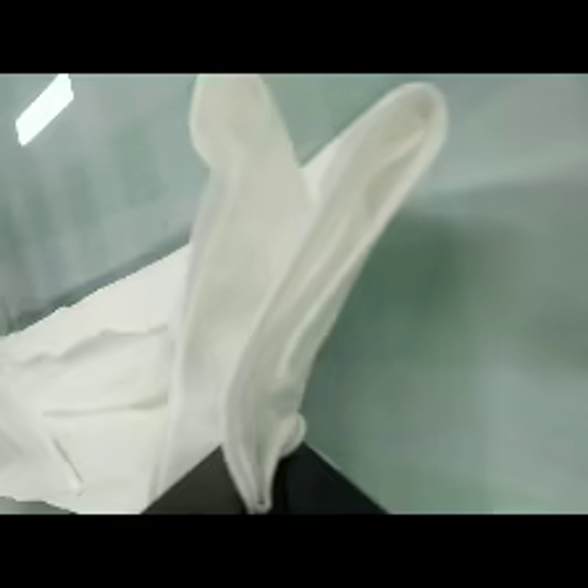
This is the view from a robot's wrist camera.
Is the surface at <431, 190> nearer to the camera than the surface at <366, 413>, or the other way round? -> the surface at <431, 190>
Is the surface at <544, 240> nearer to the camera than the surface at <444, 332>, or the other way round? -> the surface at <544, 240>
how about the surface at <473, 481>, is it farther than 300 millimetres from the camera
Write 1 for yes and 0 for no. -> 0
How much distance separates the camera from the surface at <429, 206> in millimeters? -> 183 millimetres
